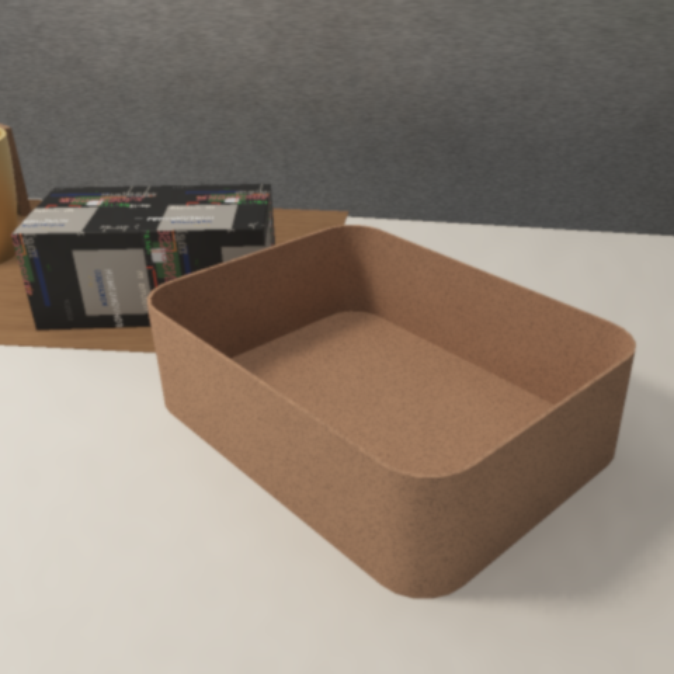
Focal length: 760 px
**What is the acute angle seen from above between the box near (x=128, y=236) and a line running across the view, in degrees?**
1

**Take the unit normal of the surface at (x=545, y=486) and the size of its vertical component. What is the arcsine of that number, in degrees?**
0

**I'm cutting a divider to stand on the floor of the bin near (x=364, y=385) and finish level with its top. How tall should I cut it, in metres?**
0.08

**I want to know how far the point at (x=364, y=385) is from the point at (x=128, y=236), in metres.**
0.22

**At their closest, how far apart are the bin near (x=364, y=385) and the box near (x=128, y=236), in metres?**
0.02

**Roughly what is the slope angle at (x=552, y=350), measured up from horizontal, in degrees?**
90

